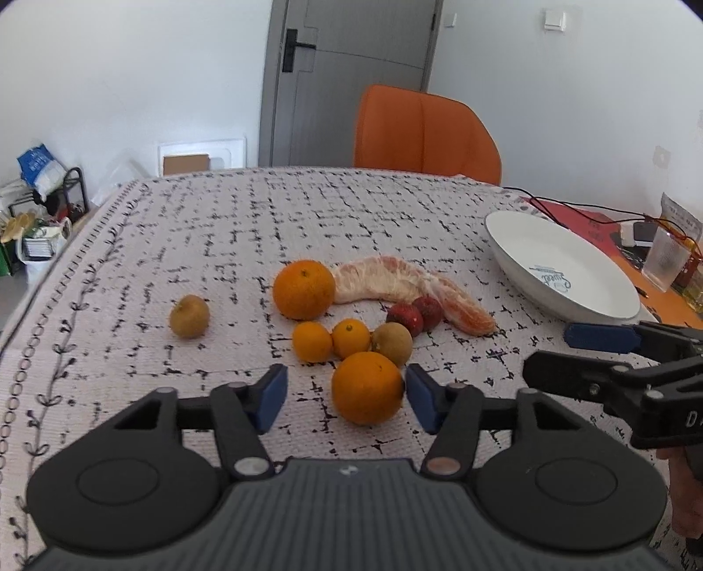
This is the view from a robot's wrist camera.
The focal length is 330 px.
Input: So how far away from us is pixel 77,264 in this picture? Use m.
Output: 0.227 metres
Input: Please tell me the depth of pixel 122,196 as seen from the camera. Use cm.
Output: 35.0 centimetres
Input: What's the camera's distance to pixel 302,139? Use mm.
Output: 1553 millimetres
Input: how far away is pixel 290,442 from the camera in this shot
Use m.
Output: 0.149 metres
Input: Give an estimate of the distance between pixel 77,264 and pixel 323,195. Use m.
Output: 0.295 metres
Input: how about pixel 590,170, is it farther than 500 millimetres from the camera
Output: yes
